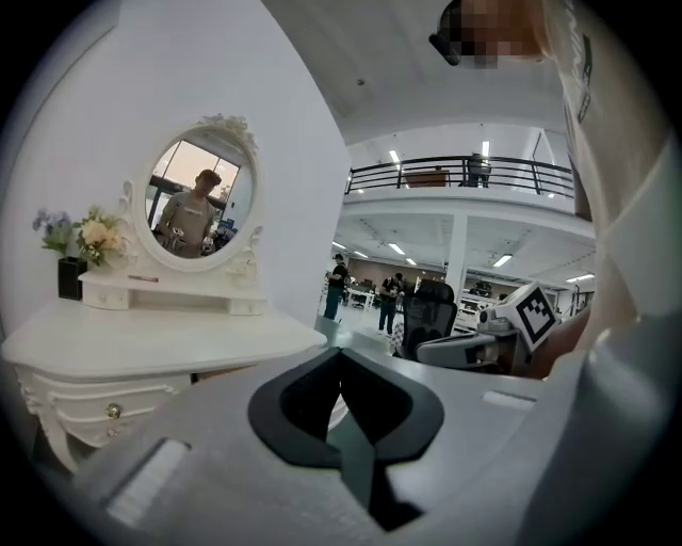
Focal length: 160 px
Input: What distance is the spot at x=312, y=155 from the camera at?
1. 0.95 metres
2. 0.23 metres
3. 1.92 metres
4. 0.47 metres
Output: 1.
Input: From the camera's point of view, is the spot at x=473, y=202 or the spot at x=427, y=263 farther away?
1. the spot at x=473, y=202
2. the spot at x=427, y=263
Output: 2.
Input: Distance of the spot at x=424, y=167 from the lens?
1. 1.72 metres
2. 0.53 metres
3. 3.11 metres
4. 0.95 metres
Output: 3.
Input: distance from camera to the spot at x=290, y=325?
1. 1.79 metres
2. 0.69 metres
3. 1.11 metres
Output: 2.
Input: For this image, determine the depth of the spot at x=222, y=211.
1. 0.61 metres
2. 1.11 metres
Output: 1.
